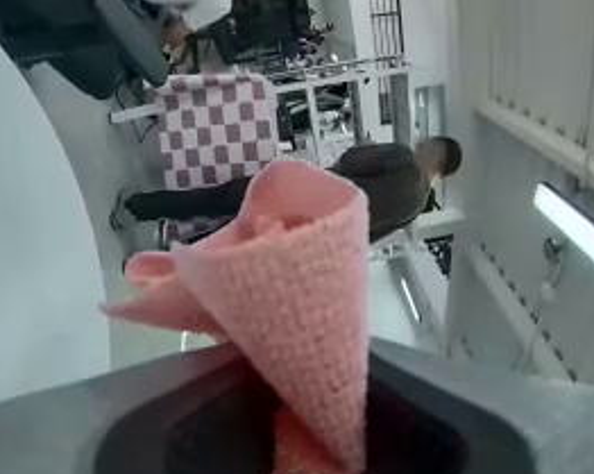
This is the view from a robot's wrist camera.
The distance from the camera to the surface at (223, 107) is 1.4 meters.
Of the cloth at (293, 282) and the surface at (232, 119), the camera is farther from the surface at (232, 119).
The distance from the camera to the surface at (202, 96) is 1.4 meters.
